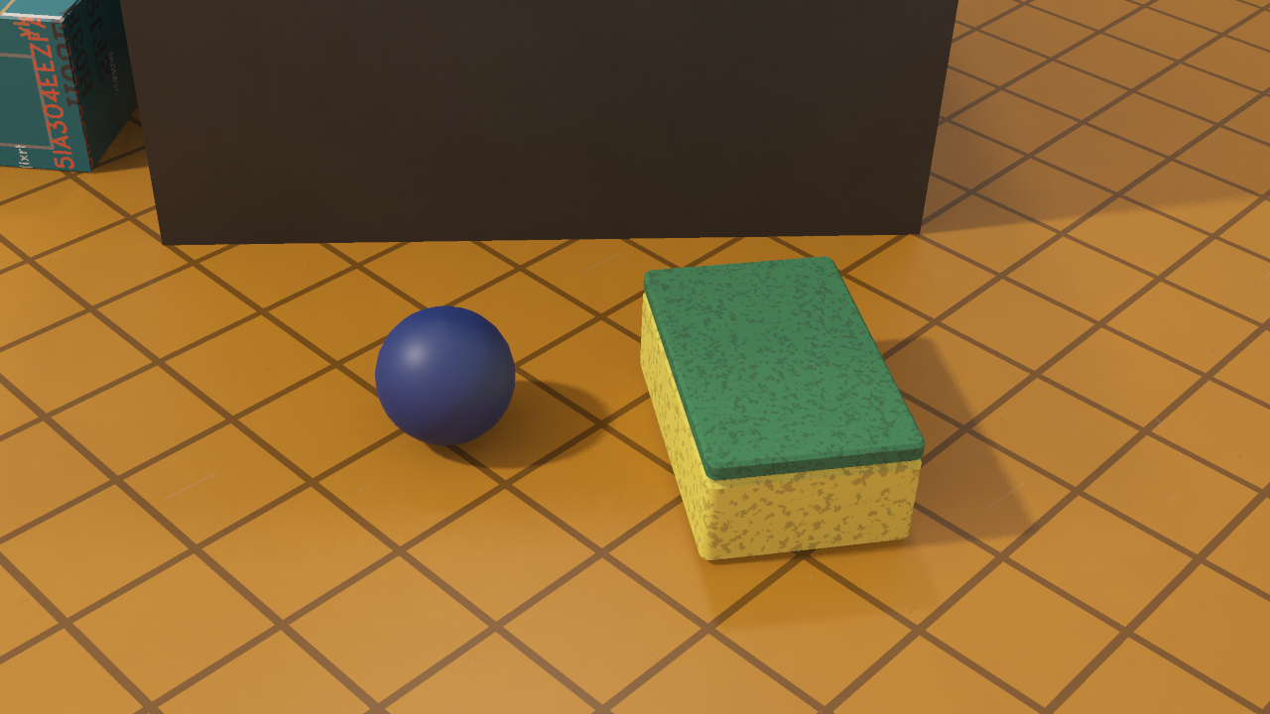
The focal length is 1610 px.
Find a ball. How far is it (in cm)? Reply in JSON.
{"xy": [444, 375], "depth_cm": 44.0}
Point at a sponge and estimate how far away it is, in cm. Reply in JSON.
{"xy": [777, 409], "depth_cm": 42.8}
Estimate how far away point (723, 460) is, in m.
0.41
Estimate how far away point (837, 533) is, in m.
0.43
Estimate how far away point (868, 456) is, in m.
0.42
